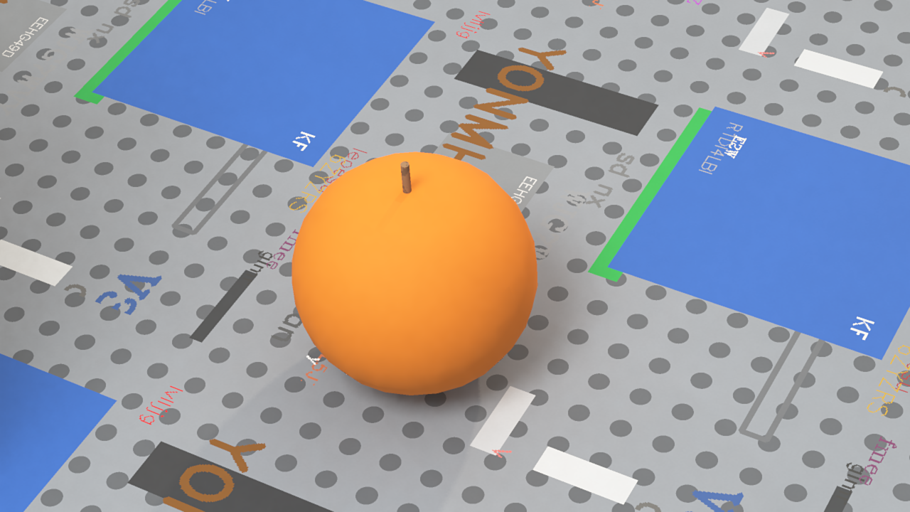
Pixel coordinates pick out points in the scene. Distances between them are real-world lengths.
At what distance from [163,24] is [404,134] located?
4.33 inches

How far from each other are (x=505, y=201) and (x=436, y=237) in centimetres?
3.0

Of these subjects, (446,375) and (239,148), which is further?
(239,148)

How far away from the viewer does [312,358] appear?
643 millimetres

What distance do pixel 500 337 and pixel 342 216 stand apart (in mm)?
57

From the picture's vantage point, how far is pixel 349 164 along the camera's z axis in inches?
27.73

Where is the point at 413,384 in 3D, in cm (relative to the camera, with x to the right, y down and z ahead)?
(-1.2, 3.7, 60.3)

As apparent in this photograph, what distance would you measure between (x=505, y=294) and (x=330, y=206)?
5.6 centimetres

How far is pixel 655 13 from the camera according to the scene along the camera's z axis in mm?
753

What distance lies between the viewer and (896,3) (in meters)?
0.750

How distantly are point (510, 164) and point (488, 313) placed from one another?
0.385ft

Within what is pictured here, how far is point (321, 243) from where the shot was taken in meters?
0.597

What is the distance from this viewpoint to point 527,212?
2.243 feet

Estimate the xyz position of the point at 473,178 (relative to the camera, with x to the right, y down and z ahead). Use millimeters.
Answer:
(5, -22, 606)

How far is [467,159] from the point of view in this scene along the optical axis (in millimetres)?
703

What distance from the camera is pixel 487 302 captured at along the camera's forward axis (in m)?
0.591

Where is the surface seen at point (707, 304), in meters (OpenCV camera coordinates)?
(0.078, 0.015, 0.651)

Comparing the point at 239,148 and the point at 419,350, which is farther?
the point at 239,148

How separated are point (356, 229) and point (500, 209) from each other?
42mm

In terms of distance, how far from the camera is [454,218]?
1.939ft
